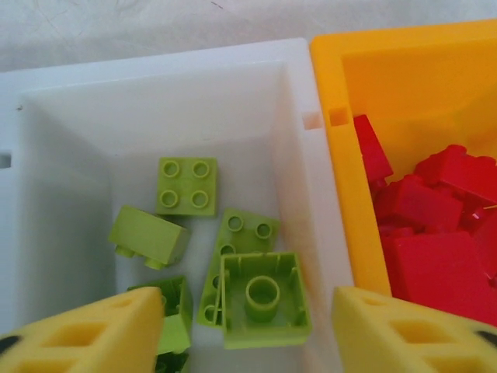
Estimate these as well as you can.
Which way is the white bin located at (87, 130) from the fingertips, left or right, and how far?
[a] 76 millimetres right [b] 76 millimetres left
b
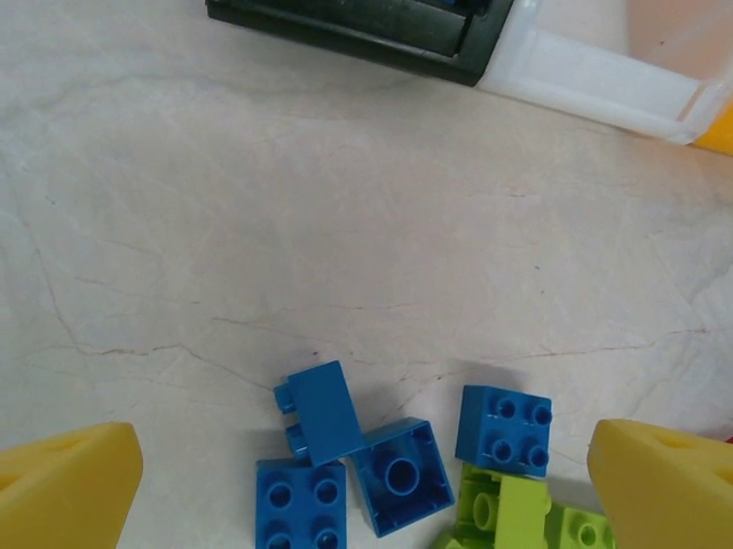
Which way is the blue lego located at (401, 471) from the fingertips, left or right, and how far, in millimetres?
15 millimetres right
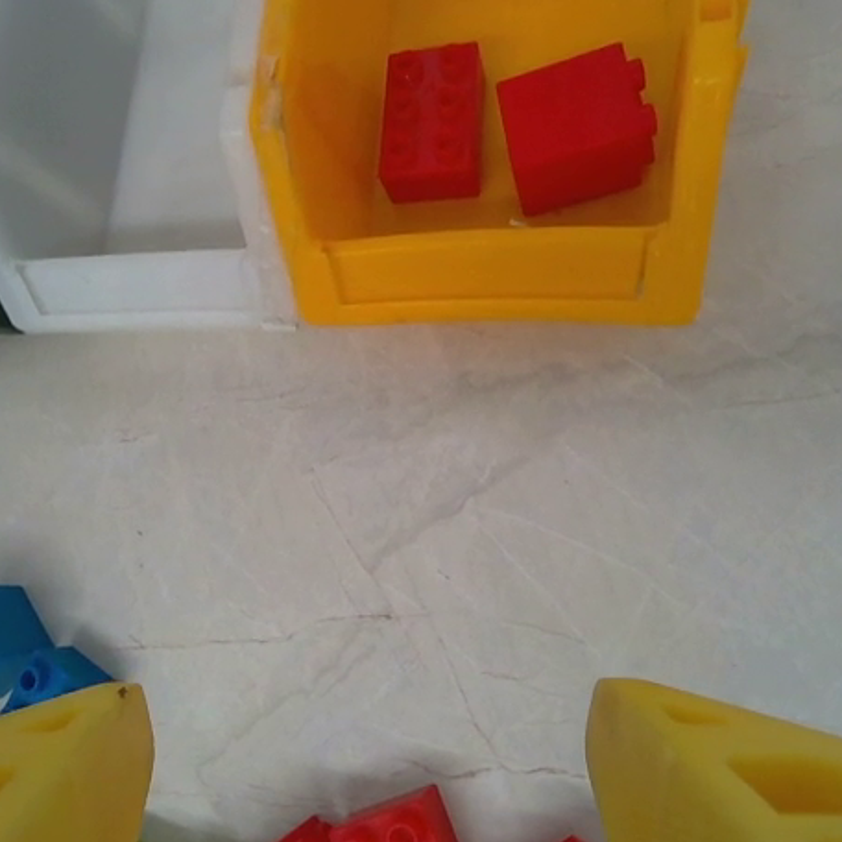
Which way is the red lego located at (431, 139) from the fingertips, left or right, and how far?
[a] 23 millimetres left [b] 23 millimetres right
b
